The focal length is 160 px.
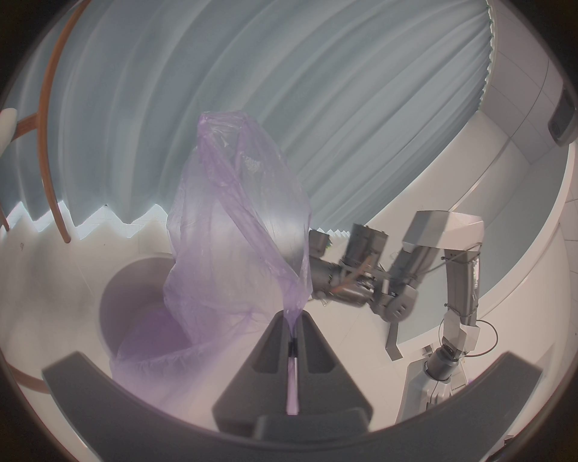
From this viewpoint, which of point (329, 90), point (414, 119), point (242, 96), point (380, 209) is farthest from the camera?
point (380, 209)

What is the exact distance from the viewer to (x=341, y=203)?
3.561 ft

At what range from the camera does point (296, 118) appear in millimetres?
426

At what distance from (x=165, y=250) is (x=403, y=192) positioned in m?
2.218

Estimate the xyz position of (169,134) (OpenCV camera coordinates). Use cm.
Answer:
(-32.9, -26.9, 31.7)

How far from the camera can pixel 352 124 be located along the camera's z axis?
21.12 inches

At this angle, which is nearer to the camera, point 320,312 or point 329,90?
point 329,90

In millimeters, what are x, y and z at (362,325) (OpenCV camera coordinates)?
(489, 627, 877)

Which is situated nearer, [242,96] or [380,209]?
[242,96]

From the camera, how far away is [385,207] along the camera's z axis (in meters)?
1.739

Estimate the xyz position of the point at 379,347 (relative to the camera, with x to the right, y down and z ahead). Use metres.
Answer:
(0.623, 0.797, 0.821)

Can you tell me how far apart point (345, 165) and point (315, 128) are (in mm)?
302

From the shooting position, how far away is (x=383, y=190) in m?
1.243

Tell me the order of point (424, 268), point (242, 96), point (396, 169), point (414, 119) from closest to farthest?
1. point (424, 268)
2. point (242, 96)
3. point (414, 119)
4. point (396, 169)

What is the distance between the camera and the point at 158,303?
0.325 m

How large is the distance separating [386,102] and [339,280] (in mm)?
759

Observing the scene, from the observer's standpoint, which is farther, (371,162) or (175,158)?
(371,162)

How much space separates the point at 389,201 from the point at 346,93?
5.179 feet

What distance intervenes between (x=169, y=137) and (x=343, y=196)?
3.217 feet

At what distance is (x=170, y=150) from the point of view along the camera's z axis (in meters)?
0.366

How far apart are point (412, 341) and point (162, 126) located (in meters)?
1.605

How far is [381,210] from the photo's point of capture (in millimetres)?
1775

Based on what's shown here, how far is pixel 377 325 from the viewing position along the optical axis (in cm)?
97.9
